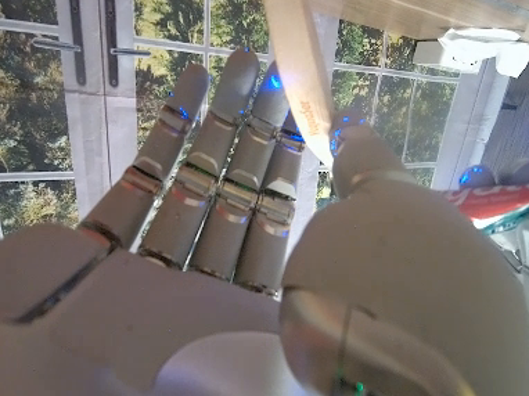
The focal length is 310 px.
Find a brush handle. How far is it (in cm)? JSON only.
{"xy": [298, 54], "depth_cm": 10.5}
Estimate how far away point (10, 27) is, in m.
0.412
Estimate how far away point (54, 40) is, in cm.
43.4
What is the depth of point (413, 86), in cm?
71.5
